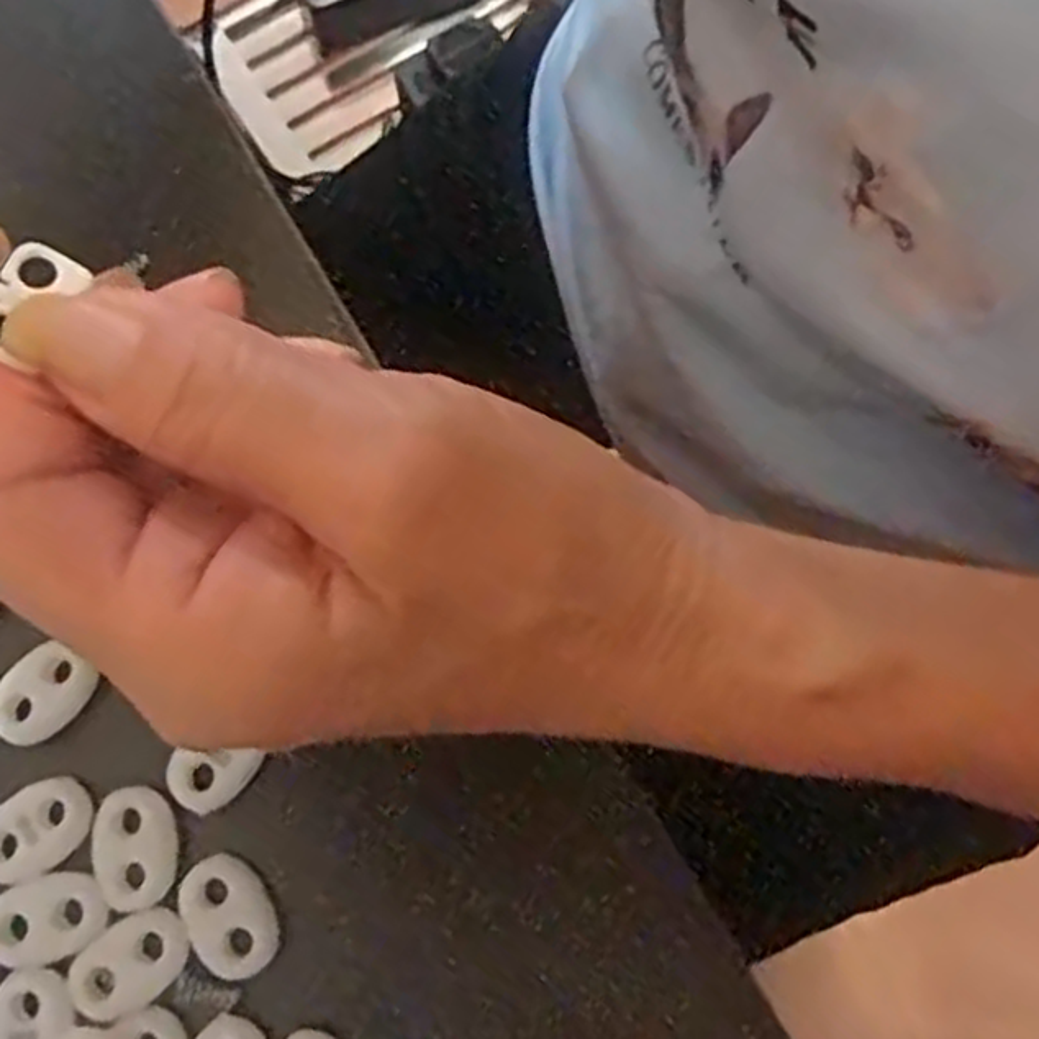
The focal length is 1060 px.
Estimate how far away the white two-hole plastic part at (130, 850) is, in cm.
19.9
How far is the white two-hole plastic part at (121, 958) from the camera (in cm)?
19.4
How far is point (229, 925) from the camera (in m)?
0.19
